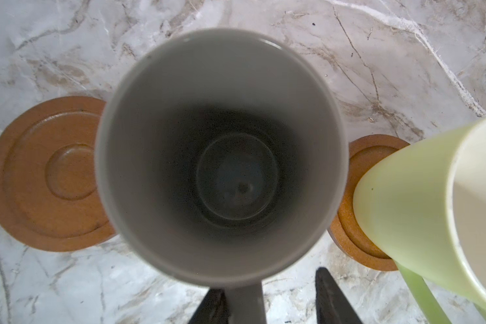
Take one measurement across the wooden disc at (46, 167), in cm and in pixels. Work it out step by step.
Actual size ≈ 10.3 cm
Endpoints: (42, 102), (53, 251)
Size in the image = √((53 - 42)² + (251 - 102)²) = 149 px
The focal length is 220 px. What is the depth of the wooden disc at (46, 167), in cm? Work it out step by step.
Depth = focal length · actual size / size in the image = 220 · 10.3 / 149 = 15.2 cm
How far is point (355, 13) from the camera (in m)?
0.228
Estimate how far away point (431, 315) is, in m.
0.135
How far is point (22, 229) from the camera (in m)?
0.155
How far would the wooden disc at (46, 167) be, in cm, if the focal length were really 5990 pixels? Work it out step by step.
Depth = focal length · actual size / size in the image = 5990 · 10.3 / 149 = 414.1 cm
